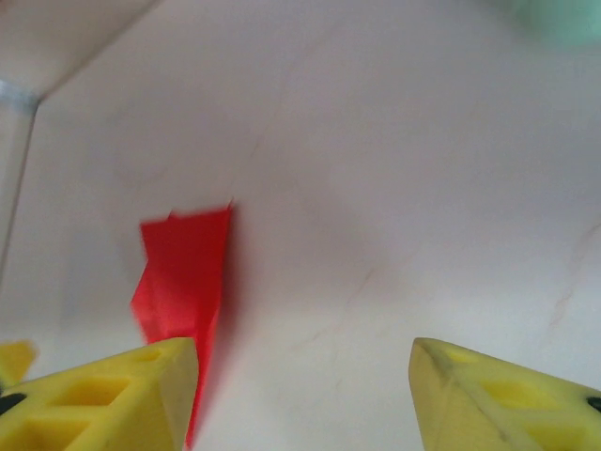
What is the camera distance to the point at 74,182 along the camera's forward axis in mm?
563

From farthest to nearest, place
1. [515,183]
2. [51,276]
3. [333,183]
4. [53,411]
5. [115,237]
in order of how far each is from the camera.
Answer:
[51,276] > [115,237] > [333,183] > [515,183] > [53,411]

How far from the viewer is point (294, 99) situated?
1.076 feet

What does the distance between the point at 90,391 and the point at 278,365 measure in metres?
0.216

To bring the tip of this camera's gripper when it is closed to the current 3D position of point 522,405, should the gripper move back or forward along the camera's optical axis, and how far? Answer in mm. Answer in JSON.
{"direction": "back", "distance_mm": 23}

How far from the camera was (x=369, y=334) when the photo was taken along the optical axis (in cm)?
24.0

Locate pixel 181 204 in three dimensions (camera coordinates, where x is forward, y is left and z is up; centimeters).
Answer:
(38.9, 12.3, 2.2)

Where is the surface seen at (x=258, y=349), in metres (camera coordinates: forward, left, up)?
(0.288, 0.031, -0.096)

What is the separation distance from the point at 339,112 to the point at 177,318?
209 millimetres

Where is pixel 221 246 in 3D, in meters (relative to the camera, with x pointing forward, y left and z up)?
(0.311, 0.065, -0.018)

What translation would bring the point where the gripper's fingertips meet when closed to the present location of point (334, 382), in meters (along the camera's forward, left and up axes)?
(0.152, -0.023, -0.071)

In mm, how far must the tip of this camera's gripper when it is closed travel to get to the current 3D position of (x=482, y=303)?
152

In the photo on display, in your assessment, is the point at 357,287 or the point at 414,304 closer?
the point at 414,304

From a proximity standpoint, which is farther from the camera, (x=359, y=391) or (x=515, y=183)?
(x=359, y=391)

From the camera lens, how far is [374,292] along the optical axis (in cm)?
24.4

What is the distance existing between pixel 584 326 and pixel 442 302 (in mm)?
67

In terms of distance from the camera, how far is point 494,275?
206 mm

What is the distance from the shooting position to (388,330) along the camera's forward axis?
0.765ft

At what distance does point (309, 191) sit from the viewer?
0.969ft

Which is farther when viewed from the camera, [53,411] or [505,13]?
[505,13]

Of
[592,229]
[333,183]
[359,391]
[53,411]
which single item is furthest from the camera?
[333,183]

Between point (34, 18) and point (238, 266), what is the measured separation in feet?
1.946

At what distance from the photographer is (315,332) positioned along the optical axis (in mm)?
263

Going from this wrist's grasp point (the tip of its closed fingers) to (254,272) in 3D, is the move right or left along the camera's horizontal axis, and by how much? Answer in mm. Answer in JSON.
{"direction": "left", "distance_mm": 38}

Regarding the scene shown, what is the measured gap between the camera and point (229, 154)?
1.189 ft

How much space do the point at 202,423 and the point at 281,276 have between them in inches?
5.55

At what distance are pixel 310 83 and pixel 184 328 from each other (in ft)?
0.757
